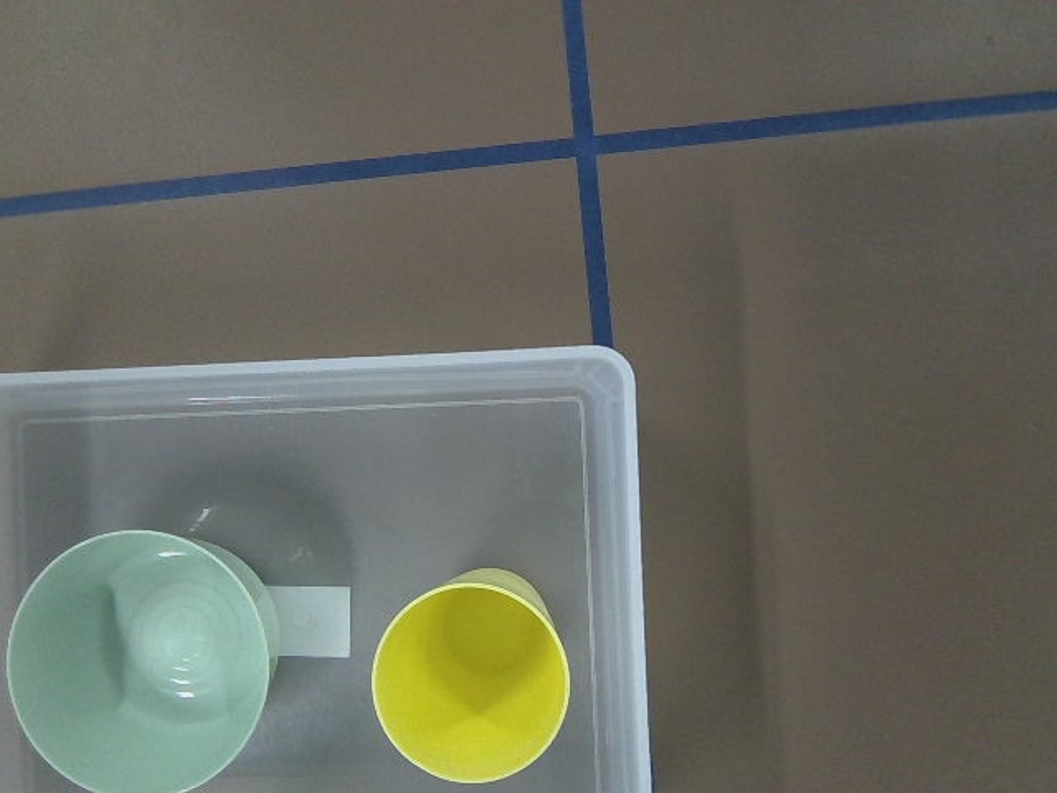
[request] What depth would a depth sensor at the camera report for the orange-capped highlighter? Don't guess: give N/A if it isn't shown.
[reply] N/A
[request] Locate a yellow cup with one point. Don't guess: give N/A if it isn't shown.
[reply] column 469, row 681
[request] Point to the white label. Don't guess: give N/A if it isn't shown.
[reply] column 309, row 620
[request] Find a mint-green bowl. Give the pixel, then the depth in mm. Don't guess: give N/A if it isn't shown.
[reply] column 141, row 661, 376 millimetres
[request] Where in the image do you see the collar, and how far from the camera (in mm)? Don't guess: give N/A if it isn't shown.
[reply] N/A
